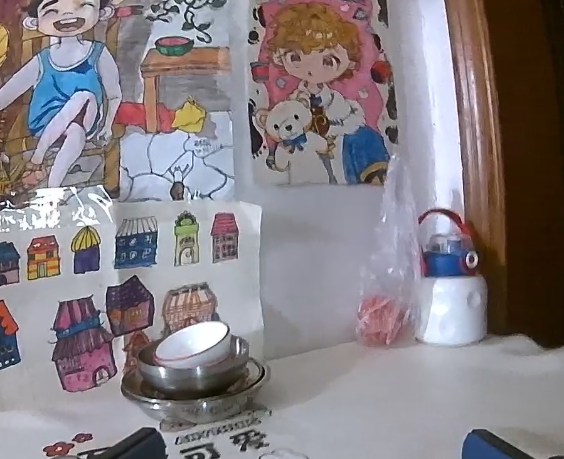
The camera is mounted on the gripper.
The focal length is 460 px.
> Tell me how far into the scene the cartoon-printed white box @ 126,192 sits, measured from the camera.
cartoon-printed white box not visible
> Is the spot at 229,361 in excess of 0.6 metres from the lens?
no
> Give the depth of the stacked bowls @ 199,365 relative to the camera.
0.454 metres
